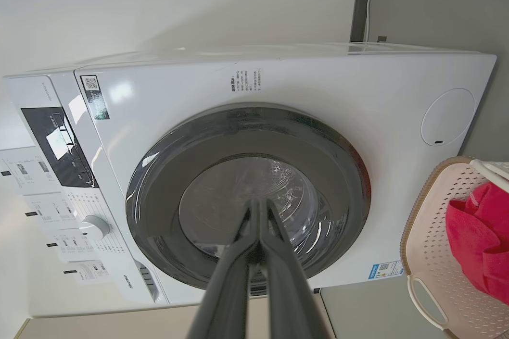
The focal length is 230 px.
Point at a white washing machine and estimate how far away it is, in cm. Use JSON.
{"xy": [317, 126], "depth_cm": 37.3}
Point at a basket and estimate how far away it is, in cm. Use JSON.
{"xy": [478, 316], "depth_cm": 38.7}
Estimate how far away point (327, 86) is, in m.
0.377
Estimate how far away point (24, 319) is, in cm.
151.3
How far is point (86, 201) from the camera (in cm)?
46.2
